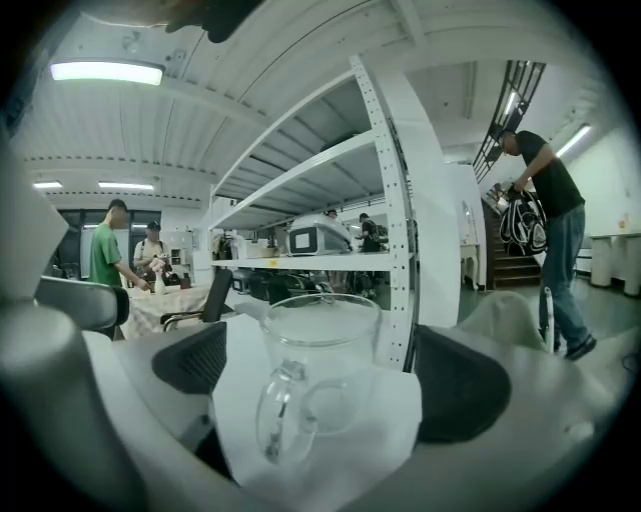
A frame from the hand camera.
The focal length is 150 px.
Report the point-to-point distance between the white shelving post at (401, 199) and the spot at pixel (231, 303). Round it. 151 centimeters
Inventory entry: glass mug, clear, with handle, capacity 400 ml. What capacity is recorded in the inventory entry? 400 ml
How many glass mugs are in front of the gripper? There is one glass mug.
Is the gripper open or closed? The gripper is open, with its two dark jaws spread apart.
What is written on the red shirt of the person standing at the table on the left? The shirt is green, not red.
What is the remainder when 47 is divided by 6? The remainder is 5.
